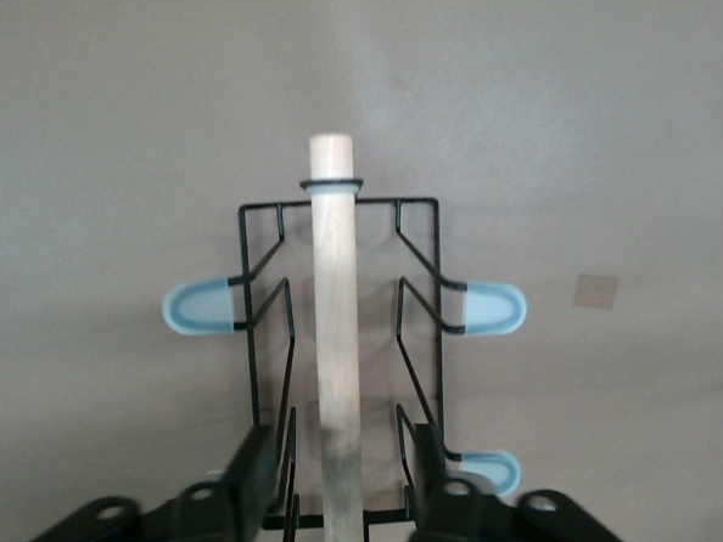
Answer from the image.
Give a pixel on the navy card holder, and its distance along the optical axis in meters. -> I'd need a view that shows the navy card holder, and this one doesn't.
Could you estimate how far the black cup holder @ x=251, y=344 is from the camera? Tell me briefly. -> The camera sees the black cup holder @ x=251, y=344 at a depth of 0.324 m.
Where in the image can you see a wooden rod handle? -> x=336, y=338
